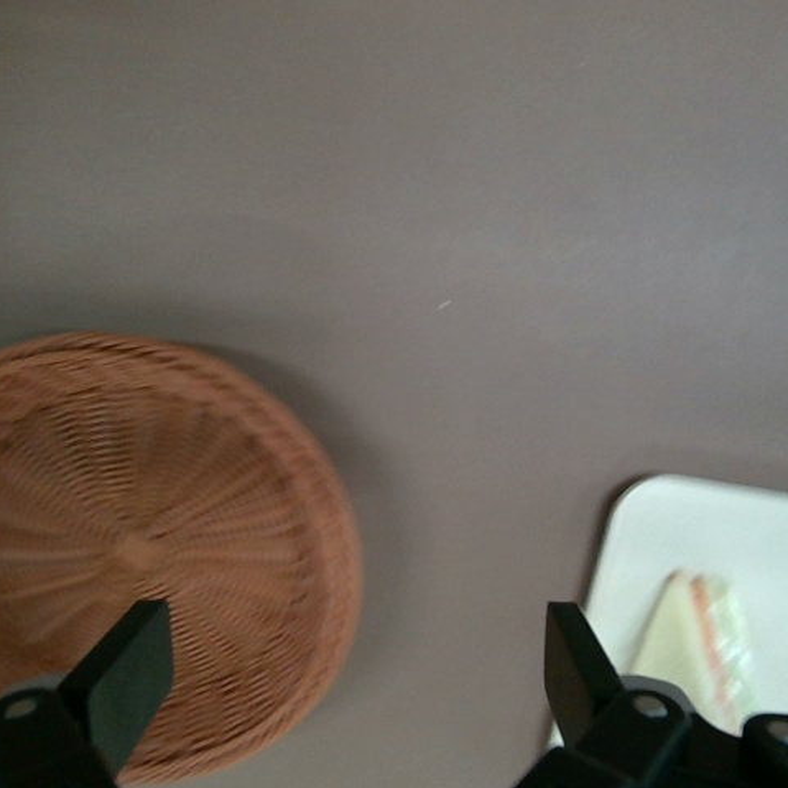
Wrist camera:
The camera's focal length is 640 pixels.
Forward distance along the gripper's pointing direction, fingertips to the basket seen at (83, 476) in millimeters?
=> 247 millimeters.
In this picture, the basket seen at (83, 476) is left of the gripper or right?
=> Left.
